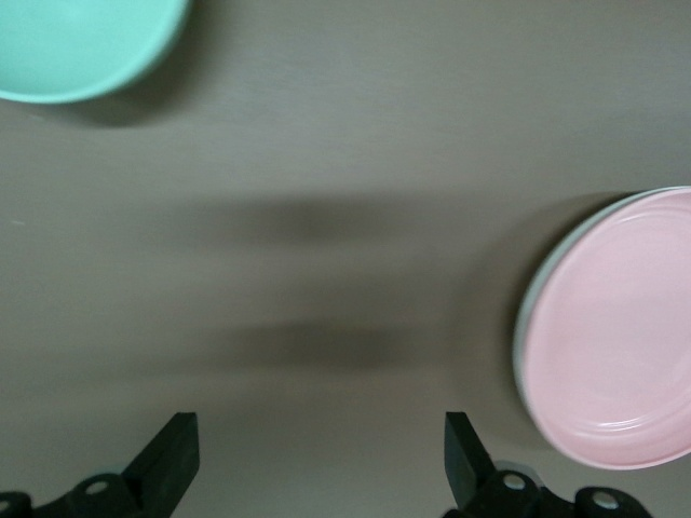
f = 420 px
1. Camera-to-pale pink plate @ column 620, row 334 range (cm)? Roughly is fine.
30 cm
2. Camera-to-point at column 591, row 405 range (cm)? Roughly is fine.
31 cm
3. Camera-to-green bowl @ column 75, row 42 range (cm)? Roughly is fine.
22 cm
4. Camera-to-point at column 335, row 87 range (cm)? Roughly is fine.
24 cm
5. Camera-to-point at column 402, row 44 range (cm)? Roughly is fine.
24 cm
6. Camera-to-point at column 526, row 104 range (cm)? Roughly is fine.
26 cm
